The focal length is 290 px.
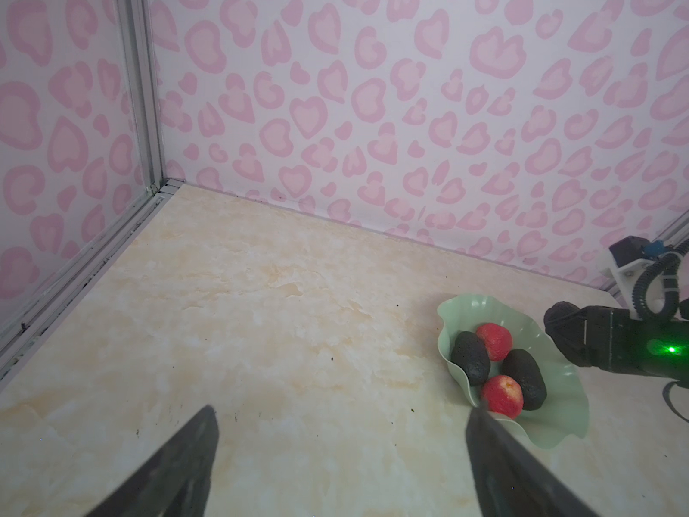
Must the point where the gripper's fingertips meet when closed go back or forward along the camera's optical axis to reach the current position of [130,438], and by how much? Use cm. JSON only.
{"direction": "forward", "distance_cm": 19.5}

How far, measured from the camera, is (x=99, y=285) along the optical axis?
39.6 cm

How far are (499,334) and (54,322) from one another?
617 millimetres

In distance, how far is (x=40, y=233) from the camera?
1.302 feet

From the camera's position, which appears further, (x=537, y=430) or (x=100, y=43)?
(x=100, y=43)

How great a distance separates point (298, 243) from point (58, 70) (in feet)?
1.33

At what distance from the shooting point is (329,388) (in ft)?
1.26

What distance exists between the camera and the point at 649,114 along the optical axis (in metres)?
0.57

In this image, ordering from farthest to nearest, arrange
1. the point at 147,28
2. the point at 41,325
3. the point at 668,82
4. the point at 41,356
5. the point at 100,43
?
the point at 668,82, the point at 147,28, the point at 100,43, the point at 41,325, the point at 41,356

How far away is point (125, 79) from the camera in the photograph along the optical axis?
50.0 centimetres

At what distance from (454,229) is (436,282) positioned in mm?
179

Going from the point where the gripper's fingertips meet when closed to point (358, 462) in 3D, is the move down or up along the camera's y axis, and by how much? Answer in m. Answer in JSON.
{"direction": "down", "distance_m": 0.167}

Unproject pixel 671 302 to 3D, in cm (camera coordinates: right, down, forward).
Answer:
(33.3, 4.1, 29.9)

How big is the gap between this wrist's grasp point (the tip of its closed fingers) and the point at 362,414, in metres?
0.31

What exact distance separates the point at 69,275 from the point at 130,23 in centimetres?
38.7

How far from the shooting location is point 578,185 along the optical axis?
0.65 metres

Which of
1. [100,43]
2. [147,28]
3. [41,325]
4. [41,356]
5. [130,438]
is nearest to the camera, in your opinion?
[130,438]

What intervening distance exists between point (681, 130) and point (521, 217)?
1.011 ft

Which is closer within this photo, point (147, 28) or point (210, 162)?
point (147, 28)

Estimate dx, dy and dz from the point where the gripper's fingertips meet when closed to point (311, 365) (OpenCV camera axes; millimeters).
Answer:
(-44, 88, 307)

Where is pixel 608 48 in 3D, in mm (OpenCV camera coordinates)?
(458, -340, 507)

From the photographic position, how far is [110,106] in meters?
0.48

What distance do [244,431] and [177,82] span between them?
567mm

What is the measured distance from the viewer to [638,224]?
71.2 cm

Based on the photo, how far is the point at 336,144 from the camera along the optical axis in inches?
23.66

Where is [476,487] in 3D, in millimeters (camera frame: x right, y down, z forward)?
(40, 64, 87)

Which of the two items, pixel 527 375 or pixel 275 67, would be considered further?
pixel 275 67
